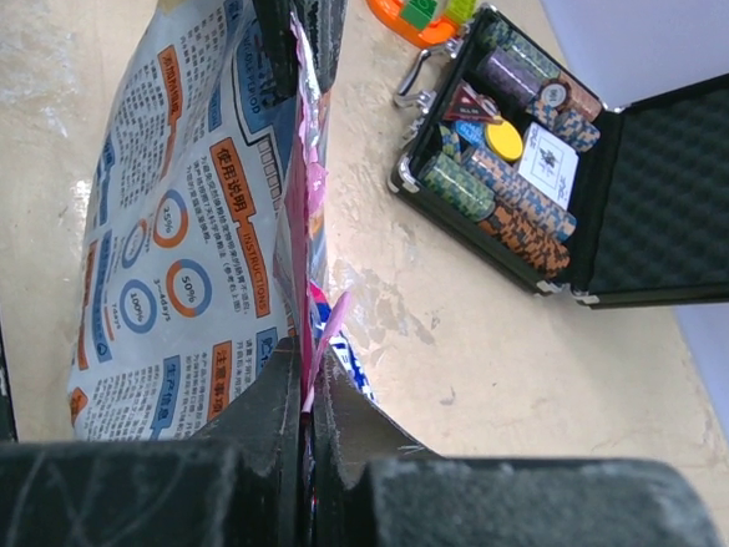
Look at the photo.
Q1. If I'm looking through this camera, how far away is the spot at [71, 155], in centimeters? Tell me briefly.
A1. The estimated depth of the spot at [71, 155] from the camera is 39.2 cm.

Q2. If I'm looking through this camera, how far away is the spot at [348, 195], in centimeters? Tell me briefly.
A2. The estimated depth of the spot at [348, 195] from the camera is 50.8 cm.

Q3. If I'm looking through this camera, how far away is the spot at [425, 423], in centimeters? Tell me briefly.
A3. The estimated depth of the spot at [425, 423] from the camera is 46.8 cm.

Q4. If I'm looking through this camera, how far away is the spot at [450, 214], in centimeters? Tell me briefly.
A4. The estimated depth of the spot at [450, 214] from the camera is 52.0 cm.

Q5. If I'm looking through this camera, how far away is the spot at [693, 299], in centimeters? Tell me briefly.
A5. The estimated depth of the spot at [693, 299] from the camera is 49.3 cm.

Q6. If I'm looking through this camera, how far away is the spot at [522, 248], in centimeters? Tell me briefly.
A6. The estimated depth of the spot at [522, 248] from the camera is 54.3 cm.

